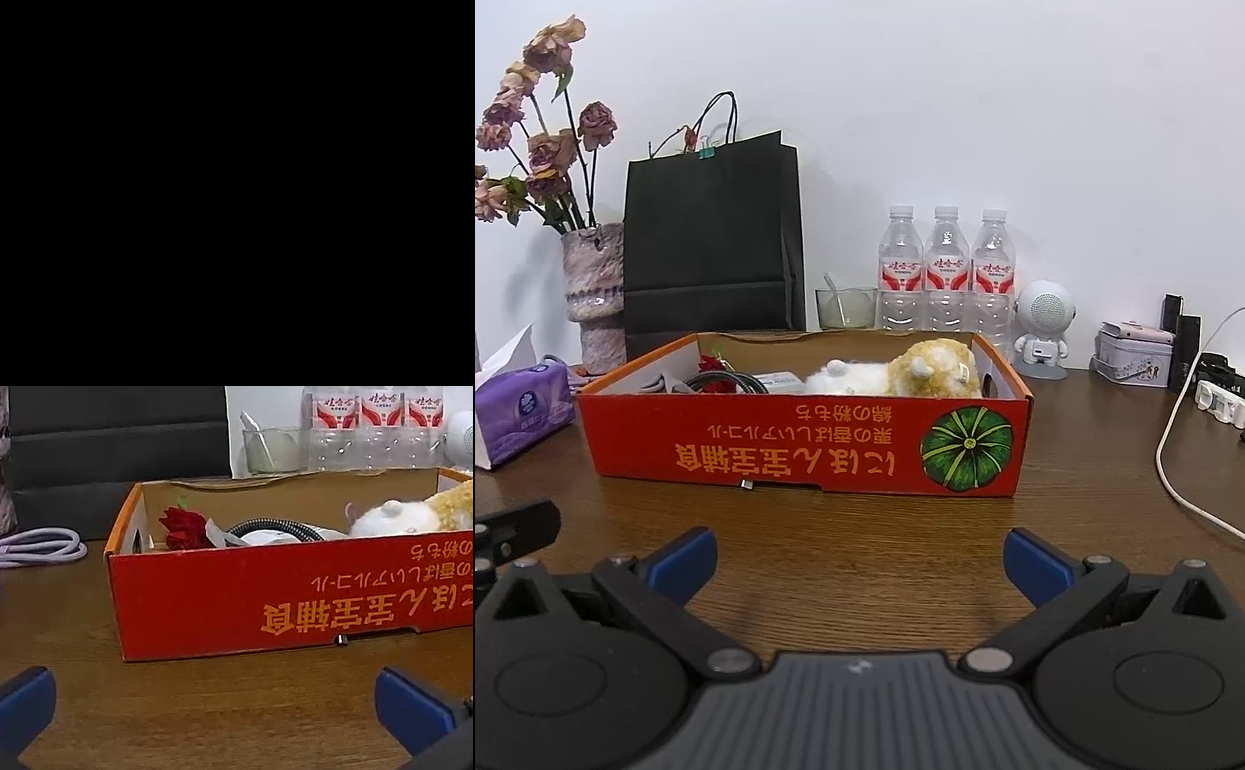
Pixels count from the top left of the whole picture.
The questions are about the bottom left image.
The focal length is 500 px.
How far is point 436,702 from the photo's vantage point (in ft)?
0.35

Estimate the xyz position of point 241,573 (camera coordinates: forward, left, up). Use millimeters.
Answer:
(285, -3, 3)

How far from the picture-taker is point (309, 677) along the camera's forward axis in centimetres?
28.2

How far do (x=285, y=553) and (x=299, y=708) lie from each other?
8.6 centimetres

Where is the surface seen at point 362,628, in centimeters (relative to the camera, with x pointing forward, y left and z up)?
(31.1, -8.0, -3.2)

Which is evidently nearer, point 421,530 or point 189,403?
point 421,530

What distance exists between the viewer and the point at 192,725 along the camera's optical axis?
0.812 ft

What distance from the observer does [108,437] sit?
1.755 feet

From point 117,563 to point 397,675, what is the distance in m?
0.18

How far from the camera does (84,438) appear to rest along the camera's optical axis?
53.2cm

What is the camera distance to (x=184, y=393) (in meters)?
0.53

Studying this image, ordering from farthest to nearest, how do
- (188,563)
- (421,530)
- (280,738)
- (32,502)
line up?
(32,502) > (421,530) > (188,563) > (280,738)

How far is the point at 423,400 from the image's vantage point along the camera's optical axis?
1.966 ft

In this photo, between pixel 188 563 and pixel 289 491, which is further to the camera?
pixel 289 491

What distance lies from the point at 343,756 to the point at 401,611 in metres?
0.12

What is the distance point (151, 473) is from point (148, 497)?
0.248ft

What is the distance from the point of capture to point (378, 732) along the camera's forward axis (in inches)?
9.17

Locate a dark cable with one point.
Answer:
[273, 525]
